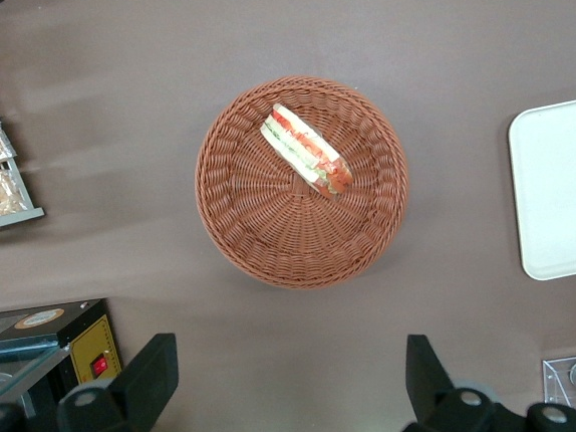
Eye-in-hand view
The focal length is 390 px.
(1) Robot, how far are your fingertips from the basket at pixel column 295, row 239? Answer in a sentence.
Solution: The separation between the fingertips and the basket measures 43.2 centimeters.
